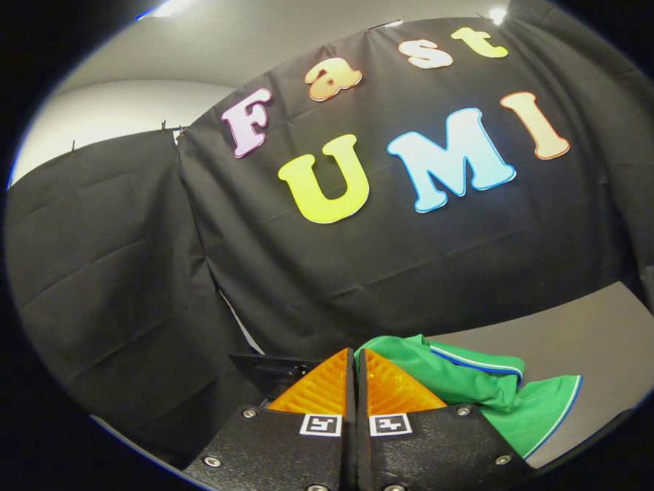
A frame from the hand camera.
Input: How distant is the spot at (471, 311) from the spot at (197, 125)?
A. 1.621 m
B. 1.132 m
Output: A
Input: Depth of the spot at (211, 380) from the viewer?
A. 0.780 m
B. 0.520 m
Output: A
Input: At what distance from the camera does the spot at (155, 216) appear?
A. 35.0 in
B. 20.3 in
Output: A
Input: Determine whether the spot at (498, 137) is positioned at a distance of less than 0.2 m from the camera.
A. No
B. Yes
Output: A
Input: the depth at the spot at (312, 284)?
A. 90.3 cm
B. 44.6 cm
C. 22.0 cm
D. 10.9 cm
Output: A
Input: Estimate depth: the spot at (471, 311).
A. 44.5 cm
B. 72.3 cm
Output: B
